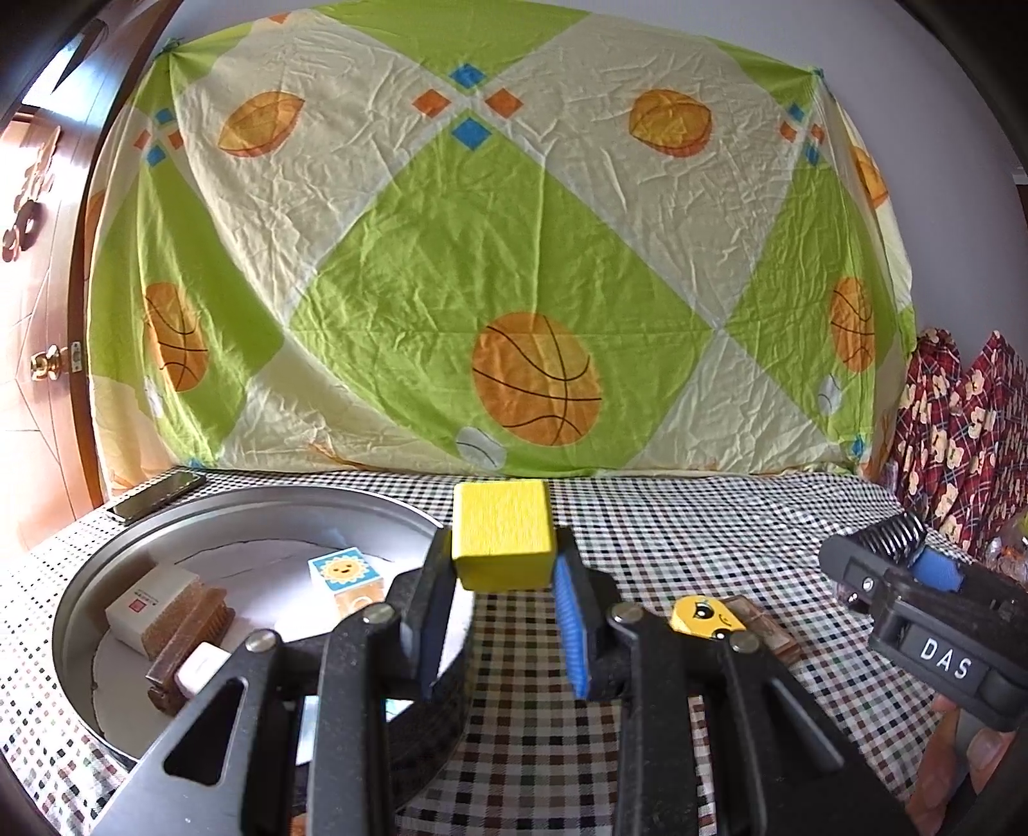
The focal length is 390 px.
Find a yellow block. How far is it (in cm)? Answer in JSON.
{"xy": [505, 541], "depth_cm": 10.5}
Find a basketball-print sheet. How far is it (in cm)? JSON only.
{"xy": [498, 236], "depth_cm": 40.2}
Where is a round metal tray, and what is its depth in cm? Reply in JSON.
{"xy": [329, 517], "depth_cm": 29.5}
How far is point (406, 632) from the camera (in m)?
0.072
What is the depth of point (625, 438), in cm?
48.3
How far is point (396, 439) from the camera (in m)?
0.490
